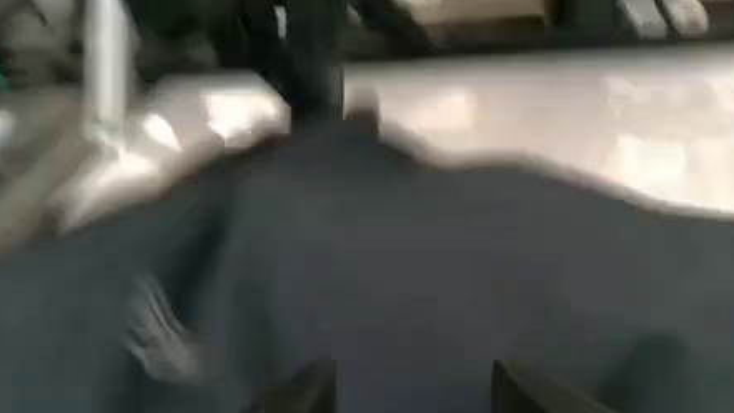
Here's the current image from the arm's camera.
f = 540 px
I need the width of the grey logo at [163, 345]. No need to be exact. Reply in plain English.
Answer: Just about 2 centimetres.
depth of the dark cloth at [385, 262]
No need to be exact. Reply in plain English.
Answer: 22 centimetres or so.
